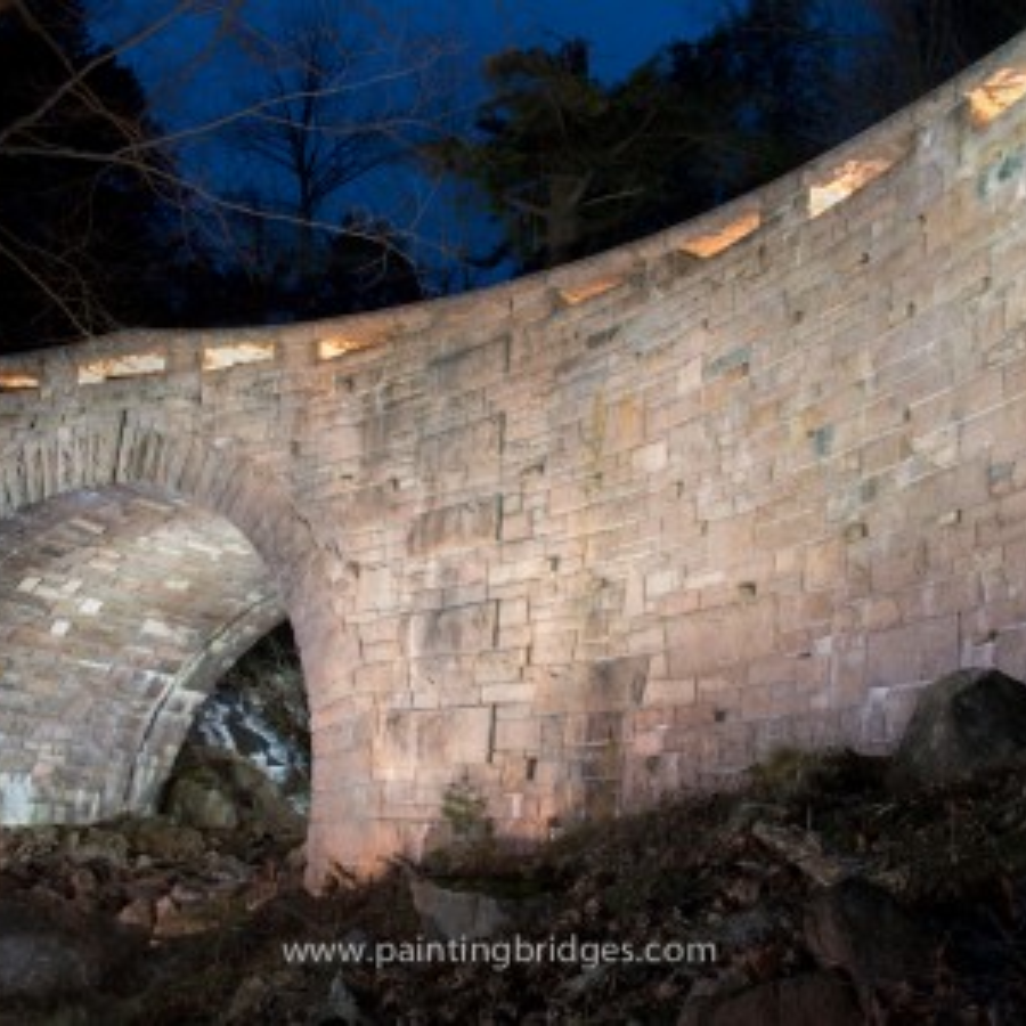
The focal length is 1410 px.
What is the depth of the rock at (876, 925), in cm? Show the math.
Edge pixels: (806, 940), (930, 940)
Physical size: about 31.3 cm
Size in pixels = 930 - 806 = 124 px
Distance = focal length * physical size / size in pixels = 1410 * 31.3 / 124 = 355.9 cm
